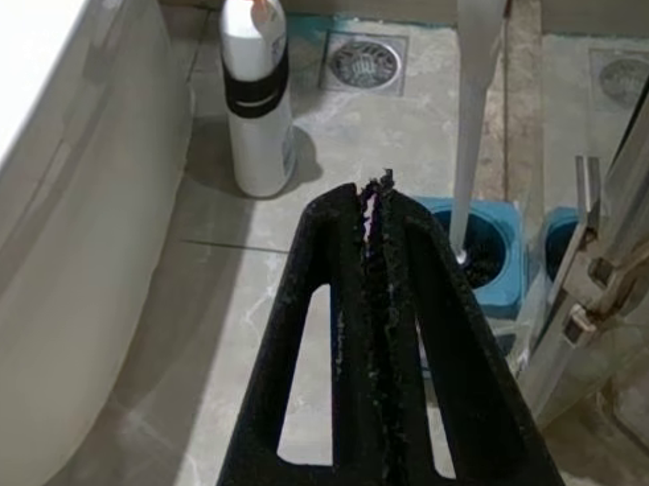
- What is the true 3D distance from the spot at pixel (86, 453) to the spot at pixel (535, 305) in inches? Round it. Digits only.
= 17
- Checking: how far is the spot at pixel (491, 209) from my camera right now in inches? Round it. Digits only.
= 28
- Which of these is closer to the viewer: the spot at pixel (509, 60) or the spot at pixel (535, 305)?
= spot at pixel (535, 305)
- Can you tell me whether the spot at pixel (565, 402) or the spot at pixel (221, 214) is closer to the camera?
= spot at pixel (565, 402)
- At what distance from the camera does the spot at pixel (106, 225) appear in inches? Round it. Digits only.
= 29
- Give me the direct distance from the spot at pixel (491, 209) to the spot at pixel (509, 60). Use inches. Round it. Digits only.
= 13
- At what distance from the camera does the spot at pixel (86, 453) appear in inches? Round it. Digits only.
= 30
